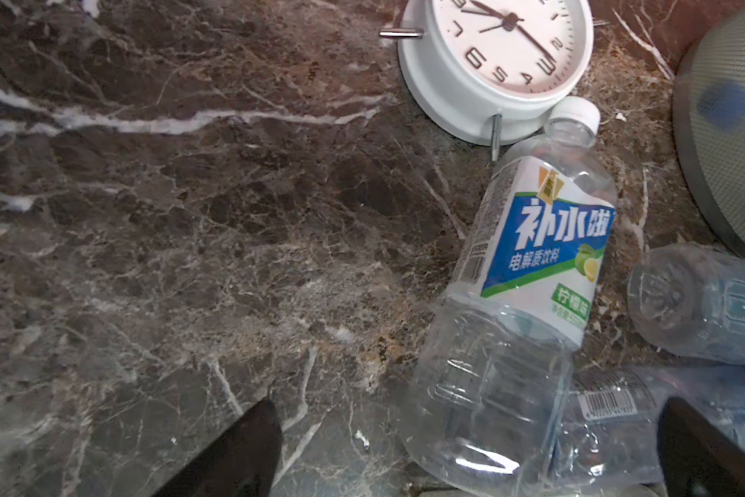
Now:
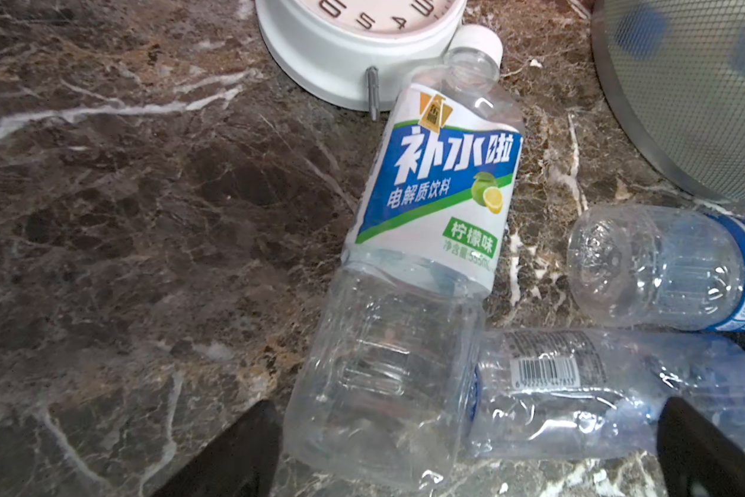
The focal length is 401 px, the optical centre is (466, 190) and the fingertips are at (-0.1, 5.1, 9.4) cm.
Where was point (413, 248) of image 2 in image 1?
[526, 307]
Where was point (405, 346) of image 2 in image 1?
[511, 386]
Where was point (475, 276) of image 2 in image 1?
[571, 335]
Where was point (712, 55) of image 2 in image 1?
out of view
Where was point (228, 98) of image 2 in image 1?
[368, 117]
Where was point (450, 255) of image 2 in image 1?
[555, 317]
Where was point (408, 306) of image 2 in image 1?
[516, 352]
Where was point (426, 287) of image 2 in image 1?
[532, 340]
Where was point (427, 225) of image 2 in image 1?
[539, 289]
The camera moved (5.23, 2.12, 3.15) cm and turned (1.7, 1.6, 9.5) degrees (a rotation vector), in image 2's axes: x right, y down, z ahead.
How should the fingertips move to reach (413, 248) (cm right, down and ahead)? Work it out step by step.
Match in image 1: (526, 307)
Lens distortion: small
Corrected for the turn = (526, 307) rotated by (-1.7, -1.6, -9.5) degrees = (535, 309)
Parallax in x = 535 - 413 = 122 px
Pixels from centre = 535 - 466 = 69 px
Depth = (focal length * move right - pixels from centre * move ahead) / parallax = (401 * 5.23 - 69 * 3.15) / 122 = (2097.23 - 217.35) / 122 = 1879.88 / 122 = 15.4 cm
Right of the camera = (x - centre x) * depth / focal length = (413 - 466) * 15.4 / 401 = -2.0 cm
Down from the camera = (y - centre y) * depth / focal length = (248 - 190) * 15.4 / 401 = 2.2 cm
From the fingertips = (right, down, depth) - fingertips = (-2.0, 2.2, 15.4) - (-0.1, 5.1, 9.4) = (-1.9, -2.9, 6.0) cm
Between the fingers? no
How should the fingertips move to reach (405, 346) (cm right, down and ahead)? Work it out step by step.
Match in image 1: (511, 386)
Lens distortion: small
Corrected for the turn = (511, 386) rotated by (-1.7, -1.6, -9.5) degrees = (533, 391)
Parallax in x = 533 - 405 = 128 px
Pixels from centre = 533 - 466 = 67 px
Depth = (focal length * move right - pixels from centre * move ahead) / parallax = (401 * 5.23 - 67 * 3.15) / 128 = (2097.23 - 211.05) / 128 = 1886.18 / 128 = 14.7 cm
Right of the camera: about -2.3 cm
Down from the camera: about 5.4 cm
From the fingertips = (right, down, depth) - fingertips = (-2.3, 5.4, 14.7) - (-0.1, 5.1, 9.4) = (-2.2, 0.3, 5.3) cm
Between the fingers? no
